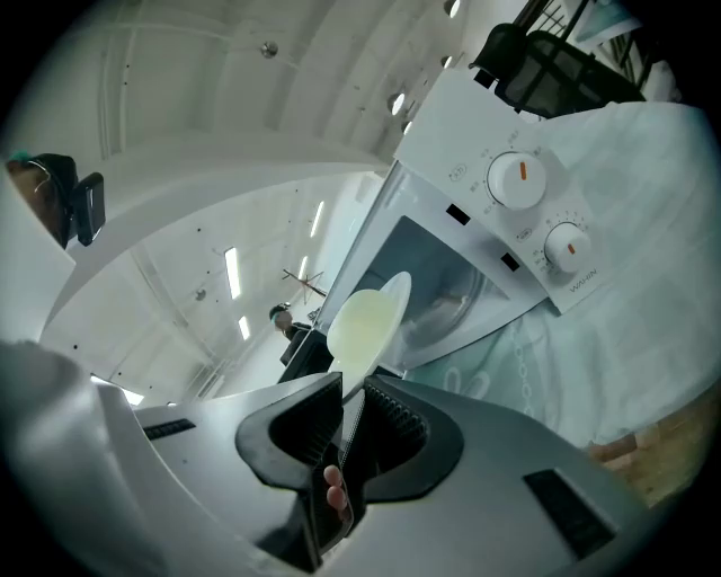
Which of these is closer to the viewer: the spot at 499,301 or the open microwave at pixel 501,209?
open microwave at pixel 501,209
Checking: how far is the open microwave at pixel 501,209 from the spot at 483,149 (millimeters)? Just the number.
45
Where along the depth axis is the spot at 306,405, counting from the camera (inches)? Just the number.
2.7
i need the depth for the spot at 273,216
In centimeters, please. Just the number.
366.5
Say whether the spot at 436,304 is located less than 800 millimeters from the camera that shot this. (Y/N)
Y
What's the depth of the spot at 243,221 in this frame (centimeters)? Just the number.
298.1
